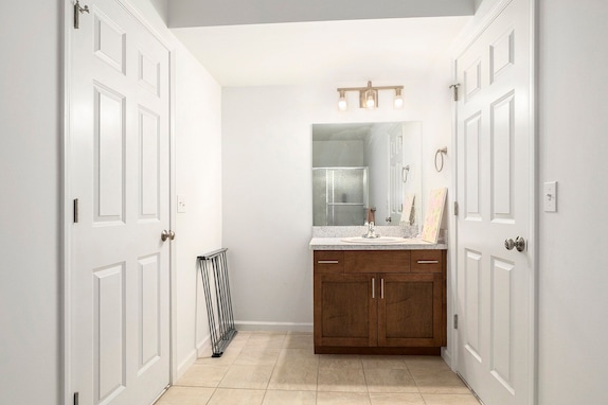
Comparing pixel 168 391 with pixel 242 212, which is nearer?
pixel 168 391

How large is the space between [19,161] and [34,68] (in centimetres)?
33

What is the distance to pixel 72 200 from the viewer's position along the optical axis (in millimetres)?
1417

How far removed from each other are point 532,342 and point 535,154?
2.58ft

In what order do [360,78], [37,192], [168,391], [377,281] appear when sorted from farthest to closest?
[360,78]
[377,281]
[168,391]
[37,192]

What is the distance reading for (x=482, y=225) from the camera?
2.06 m

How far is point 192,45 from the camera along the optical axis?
2529 millimetres

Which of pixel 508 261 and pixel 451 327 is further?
pixel 451 327

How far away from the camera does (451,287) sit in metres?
2.57

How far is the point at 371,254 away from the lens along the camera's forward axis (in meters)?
2.69

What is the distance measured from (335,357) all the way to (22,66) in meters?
2.47

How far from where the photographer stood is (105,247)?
1.63 meters

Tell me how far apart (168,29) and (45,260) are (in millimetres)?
1609

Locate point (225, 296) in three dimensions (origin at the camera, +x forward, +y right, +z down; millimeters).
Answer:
(3228, -692, 822)

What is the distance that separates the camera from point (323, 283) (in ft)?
8.89

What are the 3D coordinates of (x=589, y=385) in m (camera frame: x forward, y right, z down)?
(1.22, 0.95, 0.61)

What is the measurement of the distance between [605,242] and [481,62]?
130cm

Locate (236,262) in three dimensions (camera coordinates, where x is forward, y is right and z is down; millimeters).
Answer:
(3385, -617, 550)

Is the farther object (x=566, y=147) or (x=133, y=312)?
(x=133, y=312)

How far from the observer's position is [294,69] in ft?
9.78

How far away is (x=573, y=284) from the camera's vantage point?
4.31ft

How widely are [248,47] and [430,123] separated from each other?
1.57 metres

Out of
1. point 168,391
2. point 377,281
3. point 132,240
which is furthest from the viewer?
point 377,281
